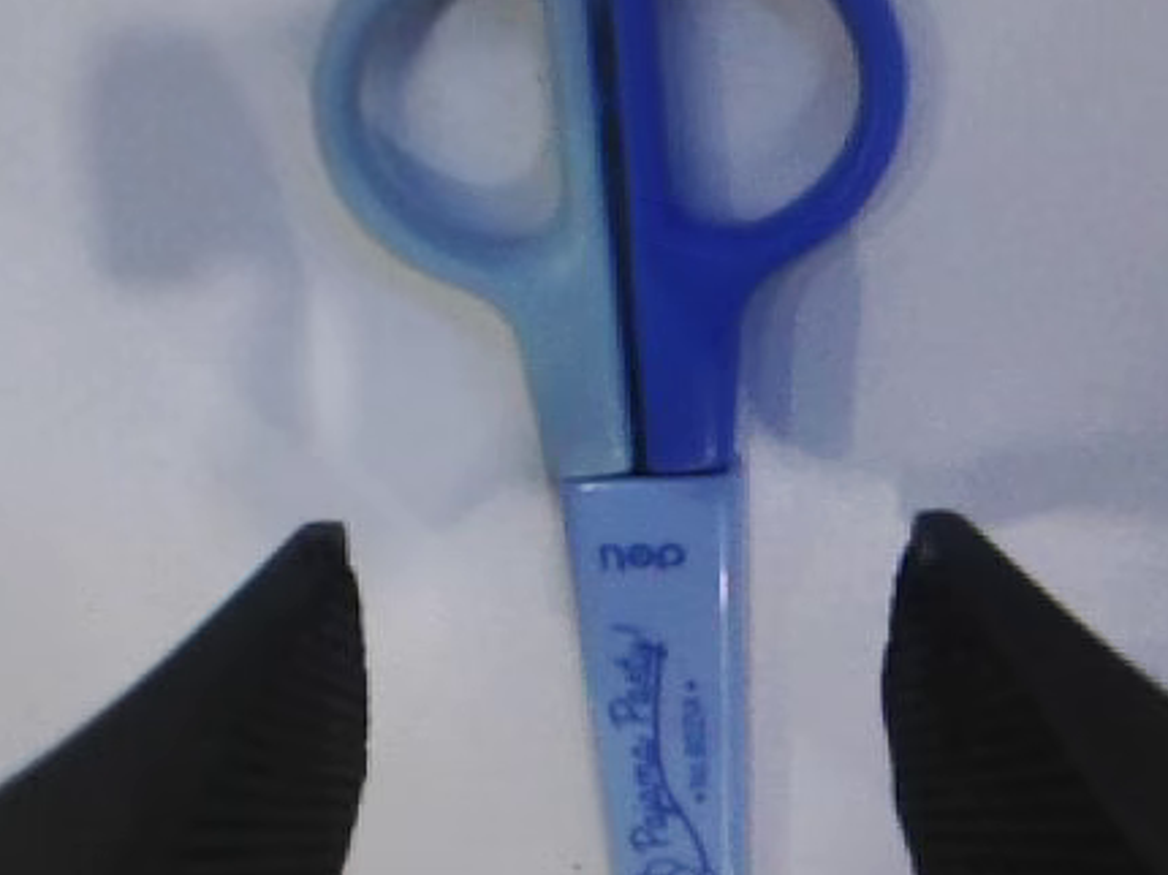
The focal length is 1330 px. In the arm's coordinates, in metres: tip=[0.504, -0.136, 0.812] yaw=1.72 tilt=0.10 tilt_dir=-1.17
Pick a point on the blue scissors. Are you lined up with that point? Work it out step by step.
Blue scissors: pixel (620, 381)
Where the gripper would land: (626, 482)
Offset right in the image ≈ 0.000 m
Offset up in the image ≈ 0.010 m
Image right, in the arm's axes = (cos(yaw), sin(yaw)) = (cos(1.72), sin(1.72)) = (-0.149, 0.989)
Image up, in the arm's axes = (-sin(yaw), cos(yaw)) = (-0.989, -0.149)
Move = offset right × image right + offset up × image up = 0.000 × (-0.149, 0.989) + 0.010 × (-0.989, -0.149) = (-0.010, -0.001) m
Goal = tip + move = (0.504, -0.136) + (-0.010, -0.001) = (0.494, -0.137) m
Distance to move = √((-0.010)² + (-0.001)²) = 0.010 m
Lined up (within 0.02 m)? 0.010 < 0.02, so yes
